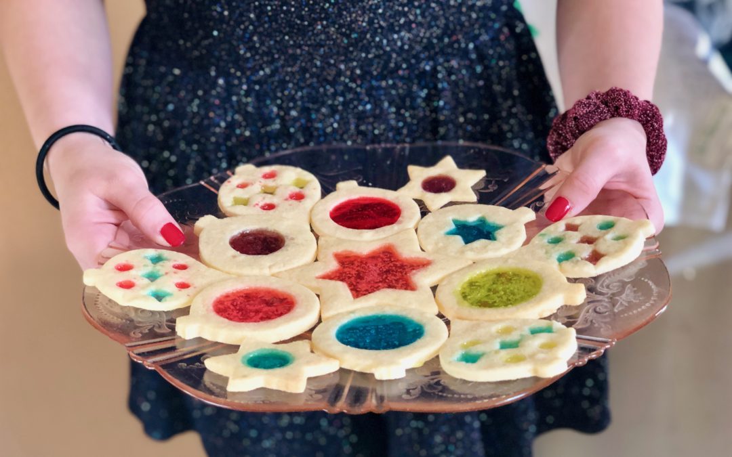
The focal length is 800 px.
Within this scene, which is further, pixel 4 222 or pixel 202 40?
pixel 4 222

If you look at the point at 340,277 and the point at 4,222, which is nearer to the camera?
the point at 340,277

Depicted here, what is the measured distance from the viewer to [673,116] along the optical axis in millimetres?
1616

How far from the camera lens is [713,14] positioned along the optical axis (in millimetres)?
1638

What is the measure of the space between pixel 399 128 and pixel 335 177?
0.12 metres

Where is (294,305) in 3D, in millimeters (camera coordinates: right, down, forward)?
(-53, 57, 591)

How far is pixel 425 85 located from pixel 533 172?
17cm

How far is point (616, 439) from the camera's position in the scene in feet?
5.00

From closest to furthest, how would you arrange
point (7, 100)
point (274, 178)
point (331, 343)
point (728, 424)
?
point (331, 343) → point (274, 178) → point (7, 100) → point (728, 424)

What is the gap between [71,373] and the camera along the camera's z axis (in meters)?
1.39

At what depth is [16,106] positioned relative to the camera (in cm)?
128

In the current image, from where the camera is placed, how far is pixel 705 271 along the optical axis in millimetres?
1879

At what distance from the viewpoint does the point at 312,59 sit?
84cm

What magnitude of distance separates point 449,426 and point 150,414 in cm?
34

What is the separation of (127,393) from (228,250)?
83 cm

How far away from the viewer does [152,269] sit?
63 centimetres

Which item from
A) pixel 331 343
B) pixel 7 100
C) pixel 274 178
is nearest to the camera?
pixel 331 343

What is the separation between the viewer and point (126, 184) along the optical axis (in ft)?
2.28

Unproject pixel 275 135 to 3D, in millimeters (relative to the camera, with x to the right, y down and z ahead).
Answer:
(-99, -102, 871)

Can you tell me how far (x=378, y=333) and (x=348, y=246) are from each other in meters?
0.13

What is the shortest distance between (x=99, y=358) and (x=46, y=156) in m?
0.69

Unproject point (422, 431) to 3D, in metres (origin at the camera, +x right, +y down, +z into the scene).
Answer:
(0.06, 0.21, 0.81)

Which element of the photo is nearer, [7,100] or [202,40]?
[202,40]
